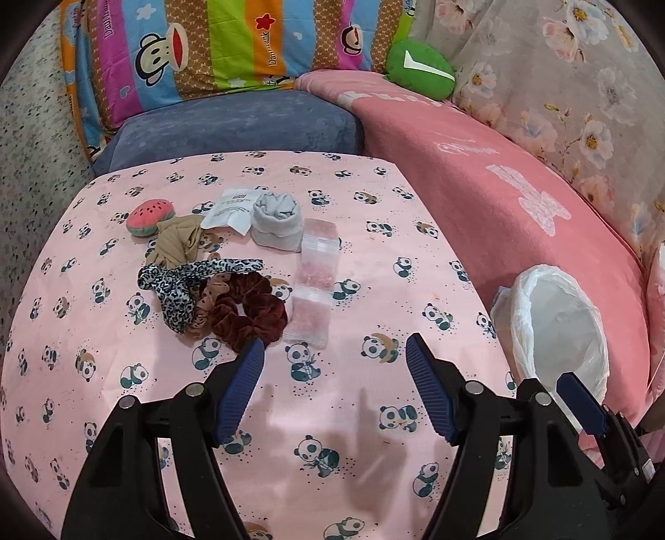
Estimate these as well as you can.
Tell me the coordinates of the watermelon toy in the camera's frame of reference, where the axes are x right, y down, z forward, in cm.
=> -21.7, -6.3, 24.2
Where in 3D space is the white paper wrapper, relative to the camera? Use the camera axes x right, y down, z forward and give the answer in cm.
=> -11.2, -6.5, 26.1
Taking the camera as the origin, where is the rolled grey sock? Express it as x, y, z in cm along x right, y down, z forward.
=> -5.5, -4.6, 24.3
